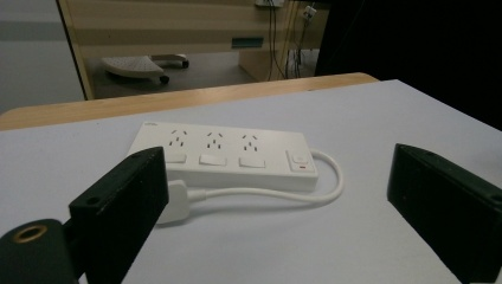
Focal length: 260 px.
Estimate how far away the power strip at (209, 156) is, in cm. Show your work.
Real size ≈ 21.0 cm
Endpoints: (129, 150), (314, 164)
Size in the image = √((314 - 129)² + (164 - 150)²) = 186 px
Distance = focal length · real size / size in the image = 260 · 21.0 / 186 = 29.4 cm
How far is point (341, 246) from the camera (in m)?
0.250
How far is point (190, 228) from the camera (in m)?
0.244
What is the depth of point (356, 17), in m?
1.308
